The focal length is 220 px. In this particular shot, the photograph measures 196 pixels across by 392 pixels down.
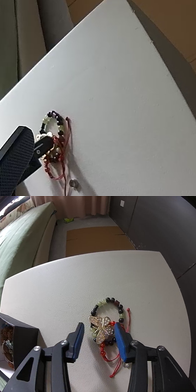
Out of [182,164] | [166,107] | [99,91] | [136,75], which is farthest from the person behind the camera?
[99,91]

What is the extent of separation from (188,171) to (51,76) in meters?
0.238

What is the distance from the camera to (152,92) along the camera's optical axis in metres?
0.215

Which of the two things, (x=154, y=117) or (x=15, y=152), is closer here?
(x=15, y=152)

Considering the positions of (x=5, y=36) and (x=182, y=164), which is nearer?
(x=182, y=164)

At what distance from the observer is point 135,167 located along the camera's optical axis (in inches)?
8.32

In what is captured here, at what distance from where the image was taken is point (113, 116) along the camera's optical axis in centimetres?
24.2

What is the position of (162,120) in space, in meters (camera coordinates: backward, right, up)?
(-0.202, 0.062, -0.022)

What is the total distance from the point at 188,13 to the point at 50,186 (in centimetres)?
67.2

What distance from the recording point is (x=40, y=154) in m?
0.245

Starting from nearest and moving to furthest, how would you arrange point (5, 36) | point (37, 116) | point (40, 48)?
1. point (37, 116)
2. point (5, 36)
3. point (40, 48)

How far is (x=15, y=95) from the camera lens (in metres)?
0.393

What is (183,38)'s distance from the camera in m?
0.653

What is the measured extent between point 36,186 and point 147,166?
0.613ft

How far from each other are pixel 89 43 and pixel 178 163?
0.194 m

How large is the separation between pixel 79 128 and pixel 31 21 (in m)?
0.883

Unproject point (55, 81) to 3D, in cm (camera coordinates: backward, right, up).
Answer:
(-32.3, -6.4, 2.4)

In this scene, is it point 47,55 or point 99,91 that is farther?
point 47,55

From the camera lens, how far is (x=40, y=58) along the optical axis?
885 millimetres

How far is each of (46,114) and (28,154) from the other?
21.7 cm

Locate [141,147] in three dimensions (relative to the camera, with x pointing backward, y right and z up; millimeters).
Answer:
(-212, 42, -51)

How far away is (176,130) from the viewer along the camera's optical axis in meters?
0.191

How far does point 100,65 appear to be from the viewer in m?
0.270
